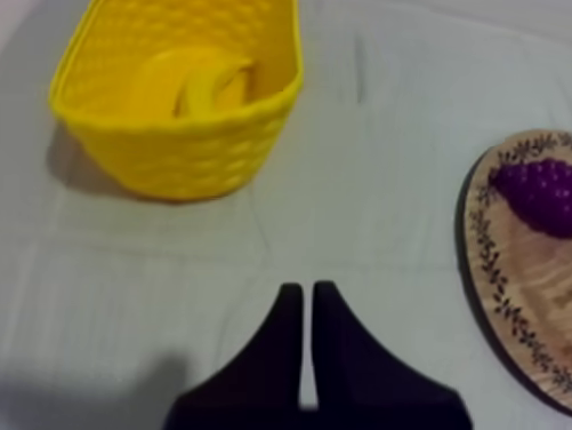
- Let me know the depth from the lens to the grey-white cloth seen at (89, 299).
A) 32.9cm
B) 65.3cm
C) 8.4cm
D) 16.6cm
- A) 32.9cm
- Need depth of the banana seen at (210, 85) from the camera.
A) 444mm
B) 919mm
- A) 444mm
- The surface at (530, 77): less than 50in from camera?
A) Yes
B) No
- A) Yes
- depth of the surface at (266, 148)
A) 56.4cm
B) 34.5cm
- B) 34.5cm
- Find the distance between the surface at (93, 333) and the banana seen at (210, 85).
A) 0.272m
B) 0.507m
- A) 0.272m
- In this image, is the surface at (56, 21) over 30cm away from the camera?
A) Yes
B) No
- A) Yes
